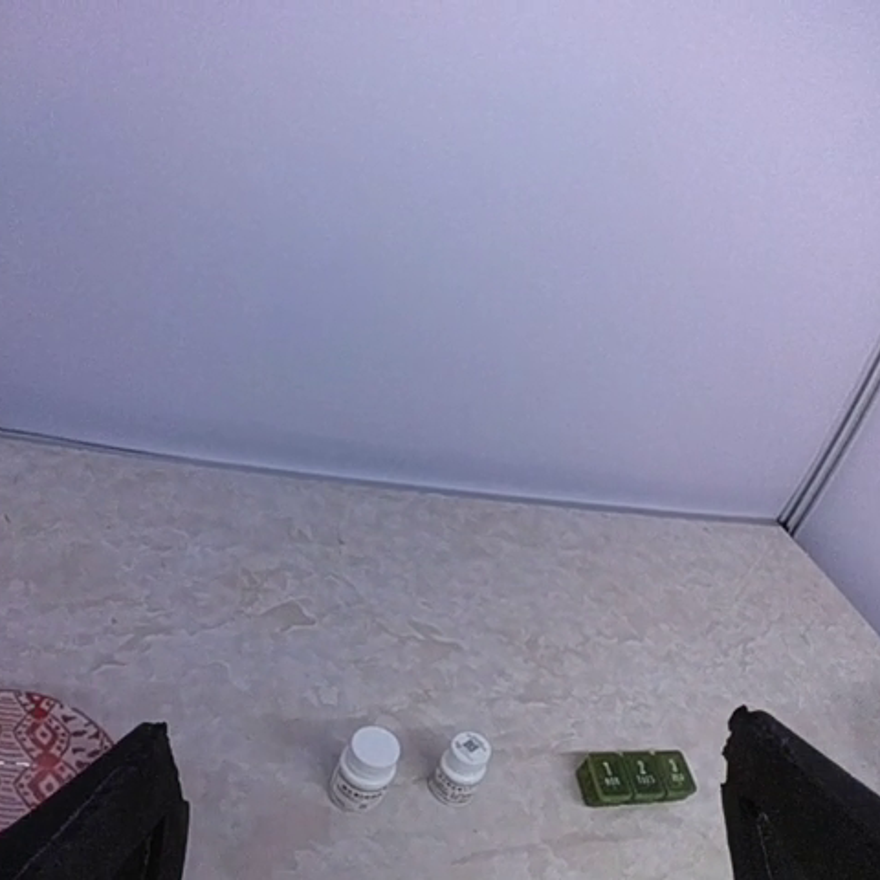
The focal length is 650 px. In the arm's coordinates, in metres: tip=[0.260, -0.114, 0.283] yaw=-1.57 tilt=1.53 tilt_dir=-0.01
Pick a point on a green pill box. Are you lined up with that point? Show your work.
Green pill box: at (637, 778)
Going straight down, the gripper lands: below the picture
Offset right in the picture ≈ 0.228 m
Offset up in the picture ≈ 0.185 m
Picture right, in the arm's axes = (cos(yaw), sin(yaw)) = (cos(-1.57), sin(-1.57)) = (0.001, -1.000)
Picture up, in the arm's axes = (-sin(yaw), cos(yaw)) = (1.000, 0.001)
Move = offset right × picture right + offset up × picture up = 0.228 × (0.001, -1.000) + 0.185 × (1.000, 0.001) = (0.185, -0.228) m
Goal = tip + move = (0.260, -0.114) + (0.185, -0.228) = (0.445, -0.342) m
Distance to move = √(0.185² + (-0.228)²) = 0.294 m
Lined up (within 0.02 m)? 0.294 ≥ 0.02, so no
